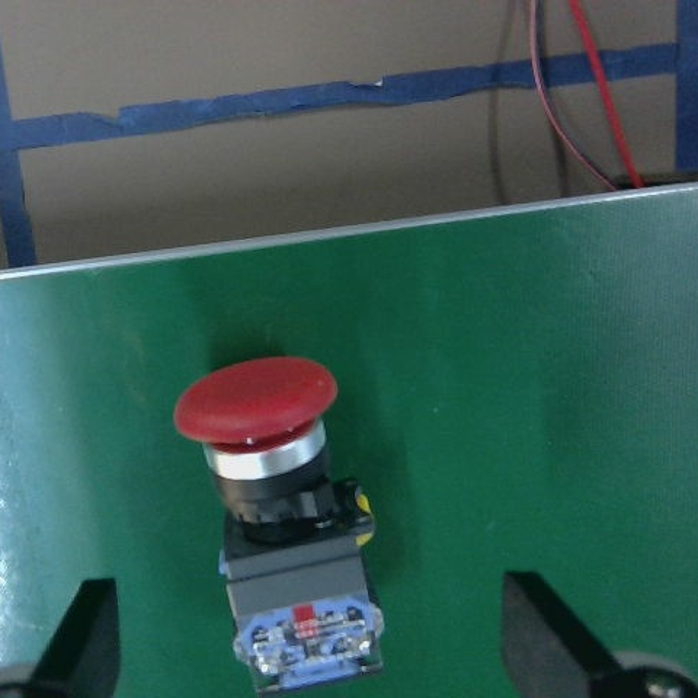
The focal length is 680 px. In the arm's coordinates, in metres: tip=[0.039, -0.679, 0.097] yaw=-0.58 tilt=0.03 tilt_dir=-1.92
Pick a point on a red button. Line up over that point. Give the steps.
Red button: pixel (255, 400)
Where the gripper would land: (305, 592)
Error right in the image ≈ -0.010 m
Error up in the image ≈ 0.046 m
Image right, in the arm's axes = (cos(yaw), sin(yaw)) = (cos(-0.58), sin(-0.58)) = (0.836, -0.548)
Image up, in the arm's axes = (-sin(yaw), cos(yaw)) = (0.548, 0.836)
Move = error right * image right + error up * image up = -0.010 * (0.836, -0.548) + 0.046 * (0.548, 0.836) = (0.017, 0.044) m
Goal = tip + move = (0.039, -0.679) + (0.017, 0.044) = (0.056, -0.635) m
Distance to move = sqrt(0.017^2 + 0.044^2) = 0.047 m
Lined up before the move (within 0.02 m)? 0.047 >= 0.02, so no
